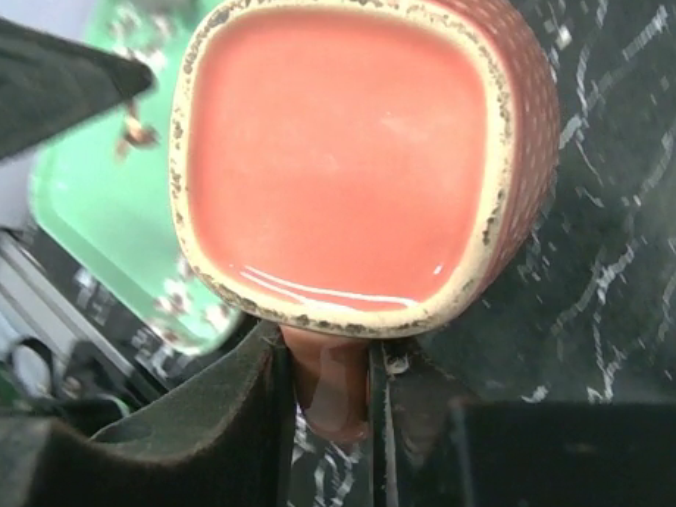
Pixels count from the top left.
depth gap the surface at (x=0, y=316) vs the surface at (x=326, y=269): 53.7 centimetres
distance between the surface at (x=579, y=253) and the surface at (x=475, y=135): 23.7 centimetres
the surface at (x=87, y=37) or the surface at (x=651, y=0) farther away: the surface at (x=87, y=37)
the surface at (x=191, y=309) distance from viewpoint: 45.7 centimetres
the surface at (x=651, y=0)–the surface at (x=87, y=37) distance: 47.8 centimetres
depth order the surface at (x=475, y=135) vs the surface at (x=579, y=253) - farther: the surface at (x=579, y=253)
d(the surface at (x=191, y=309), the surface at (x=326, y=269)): 37.7 centimetres
